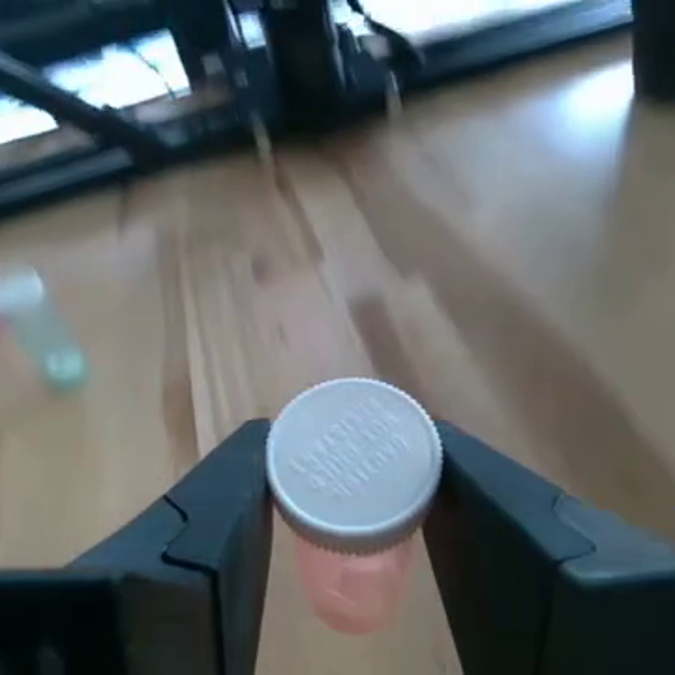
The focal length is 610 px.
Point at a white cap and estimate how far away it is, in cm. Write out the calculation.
Location: (355, 460)
Edge pixels: (354, 377), (354, 557)
Apparent size = 557 - 377 = 180 px
True size ≈ 2.7 cm
Depth = focal length × true size / apparent size = 610 × 2.7 / 180 = 9.2 cm
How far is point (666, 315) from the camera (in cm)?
27.6
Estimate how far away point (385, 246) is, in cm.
36.1
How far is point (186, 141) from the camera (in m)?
0.493
